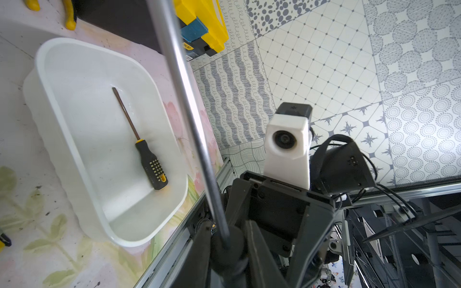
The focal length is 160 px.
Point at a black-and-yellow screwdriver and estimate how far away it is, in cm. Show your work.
Position in the image: (149, 161)
Opposite edges: (113, 87), (162, 187)
Span in pixels = √((162 - 113)² + (187 - 87)²) = 111 px
True span ≈ 19.2 cm
Distance = focal length × true span / span in pixels = 160 × 19.2 / 111 = 27.7 cm
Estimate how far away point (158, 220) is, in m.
0.24
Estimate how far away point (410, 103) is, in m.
0.54
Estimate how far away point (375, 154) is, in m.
0.60
